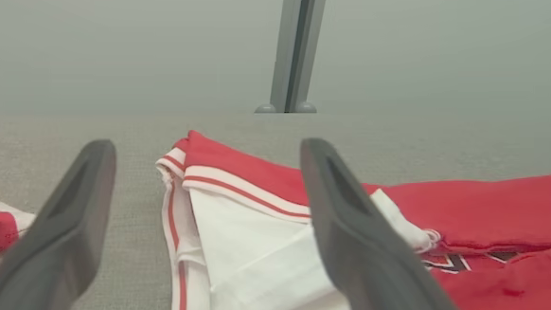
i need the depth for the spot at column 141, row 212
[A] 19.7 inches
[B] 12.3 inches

[B] 12.3 inches

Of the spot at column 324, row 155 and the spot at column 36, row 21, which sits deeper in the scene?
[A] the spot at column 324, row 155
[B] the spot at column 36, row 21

[B] the spot at column 36, row 21

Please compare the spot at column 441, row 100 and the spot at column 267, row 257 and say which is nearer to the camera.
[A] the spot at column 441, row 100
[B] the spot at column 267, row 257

[B] the spot at column 267, row 257

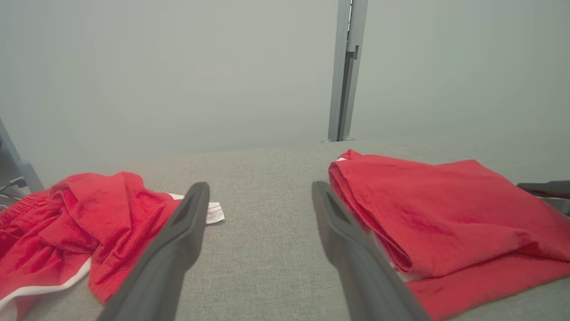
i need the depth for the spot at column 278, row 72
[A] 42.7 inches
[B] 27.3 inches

[B] 27.3 inches

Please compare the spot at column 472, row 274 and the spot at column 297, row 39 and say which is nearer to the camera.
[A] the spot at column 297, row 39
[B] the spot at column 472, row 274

[B] the spot at column 472, row 274

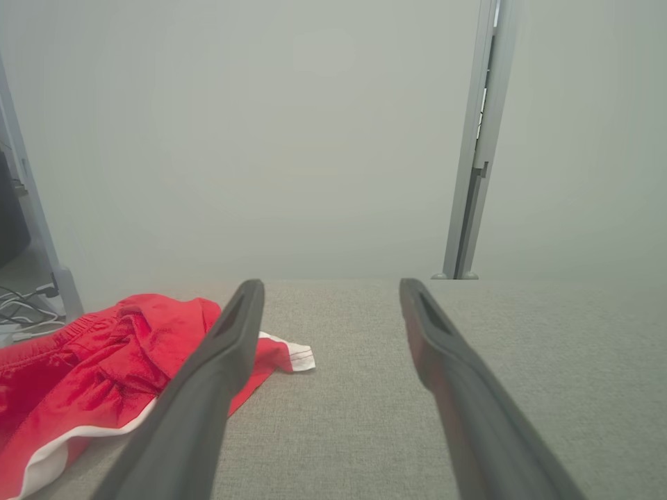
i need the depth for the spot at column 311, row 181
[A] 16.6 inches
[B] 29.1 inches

[B] 29.1 inches

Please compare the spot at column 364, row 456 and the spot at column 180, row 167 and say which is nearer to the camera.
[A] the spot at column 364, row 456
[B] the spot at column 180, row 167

[A] the spot at column 364, row 456

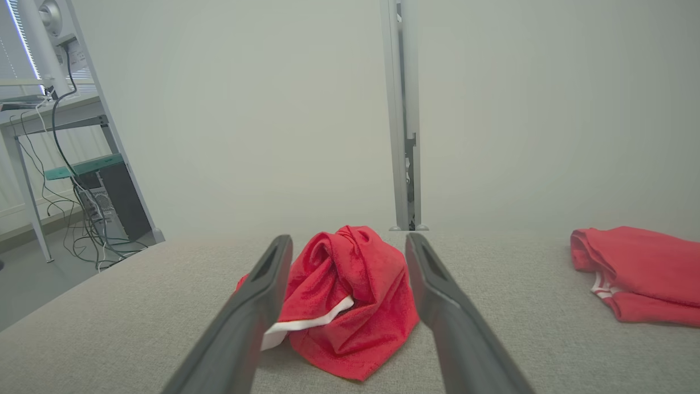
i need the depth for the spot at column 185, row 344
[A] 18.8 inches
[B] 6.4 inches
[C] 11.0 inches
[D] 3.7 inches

[C] 11.0 inches

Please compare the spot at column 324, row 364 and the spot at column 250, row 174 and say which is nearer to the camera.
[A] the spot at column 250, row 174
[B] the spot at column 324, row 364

[B] the spot at column 324, row 364

